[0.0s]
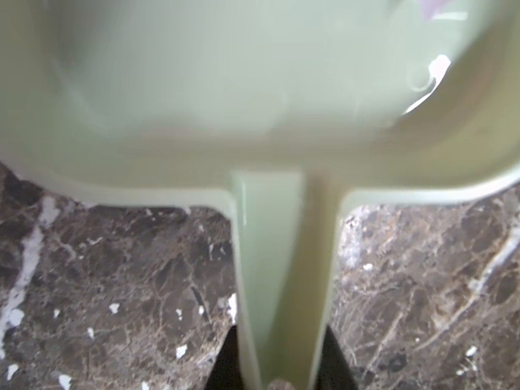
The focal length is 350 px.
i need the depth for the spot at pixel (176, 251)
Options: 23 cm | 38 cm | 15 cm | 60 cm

15 cm

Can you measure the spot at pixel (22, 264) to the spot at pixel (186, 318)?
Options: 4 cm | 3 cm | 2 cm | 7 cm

7 cm

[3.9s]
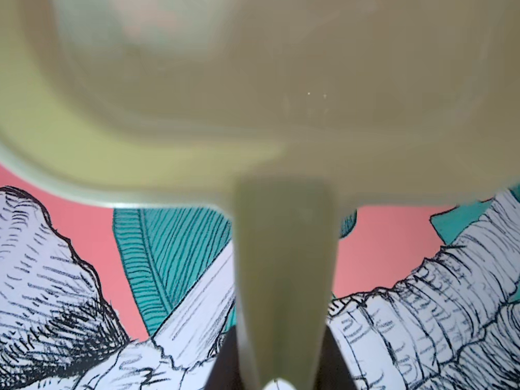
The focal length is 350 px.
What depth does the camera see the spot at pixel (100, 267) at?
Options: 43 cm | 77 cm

43 cm

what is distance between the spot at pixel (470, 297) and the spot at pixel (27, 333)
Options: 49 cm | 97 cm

49 cm

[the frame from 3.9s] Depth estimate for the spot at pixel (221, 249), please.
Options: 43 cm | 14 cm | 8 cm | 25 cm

43 cm

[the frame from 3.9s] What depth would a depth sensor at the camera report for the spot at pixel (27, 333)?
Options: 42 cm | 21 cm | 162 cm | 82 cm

42 cm

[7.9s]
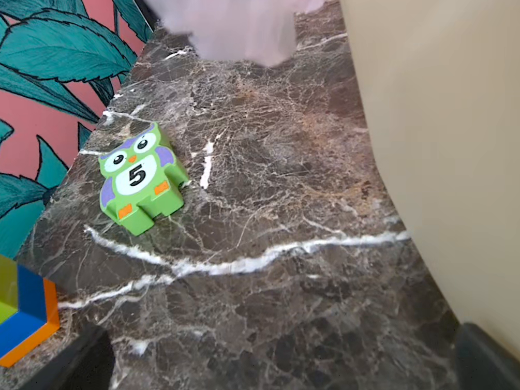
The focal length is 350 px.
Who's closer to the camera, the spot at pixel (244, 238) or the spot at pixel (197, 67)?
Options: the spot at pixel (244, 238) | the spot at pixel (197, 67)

the spot at pixel (244, 238)

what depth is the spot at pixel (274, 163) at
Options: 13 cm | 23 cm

23 cm

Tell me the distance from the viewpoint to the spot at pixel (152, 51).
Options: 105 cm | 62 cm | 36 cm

36 cm

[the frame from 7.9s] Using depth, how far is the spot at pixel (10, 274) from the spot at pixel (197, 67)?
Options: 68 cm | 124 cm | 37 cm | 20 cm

20 cm

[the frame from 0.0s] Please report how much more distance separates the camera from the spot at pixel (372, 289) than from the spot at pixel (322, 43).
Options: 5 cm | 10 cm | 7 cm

7 cm

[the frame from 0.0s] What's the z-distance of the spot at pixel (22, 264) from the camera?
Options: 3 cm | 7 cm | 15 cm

15 cm

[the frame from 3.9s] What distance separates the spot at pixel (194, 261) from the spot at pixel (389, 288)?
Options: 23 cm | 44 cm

23 cm

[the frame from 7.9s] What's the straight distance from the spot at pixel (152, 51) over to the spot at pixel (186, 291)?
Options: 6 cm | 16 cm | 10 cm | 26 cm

26 cm

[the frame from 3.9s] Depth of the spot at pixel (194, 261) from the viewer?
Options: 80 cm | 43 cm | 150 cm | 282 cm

43 cm

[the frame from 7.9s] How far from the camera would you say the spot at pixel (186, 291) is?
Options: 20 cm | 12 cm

20 cm

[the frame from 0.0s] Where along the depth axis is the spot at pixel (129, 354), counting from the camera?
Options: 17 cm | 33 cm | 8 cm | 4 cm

17 cm

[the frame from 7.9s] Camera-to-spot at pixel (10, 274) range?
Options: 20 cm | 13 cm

20 cm

